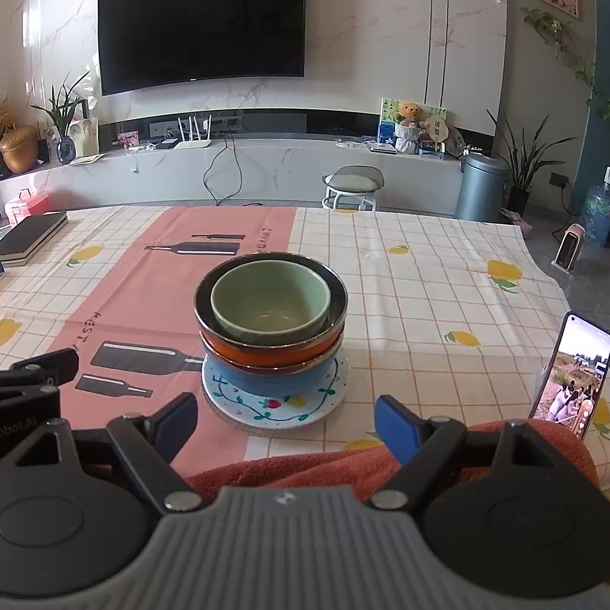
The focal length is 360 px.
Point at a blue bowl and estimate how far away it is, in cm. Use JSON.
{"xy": [267, 386], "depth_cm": 28.5}
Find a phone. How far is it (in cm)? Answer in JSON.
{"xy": [577, 367], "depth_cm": 27.5}
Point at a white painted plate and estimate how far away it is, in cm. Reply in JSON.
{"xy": [301, 409], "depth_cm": 31.7}
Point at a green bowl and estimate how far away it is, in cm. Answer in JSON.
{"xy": [262, 301], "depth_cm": 32.6}
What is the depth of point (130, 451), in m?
0.071
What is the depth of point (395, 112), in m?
1.672
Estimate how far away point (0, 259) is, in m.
0.569
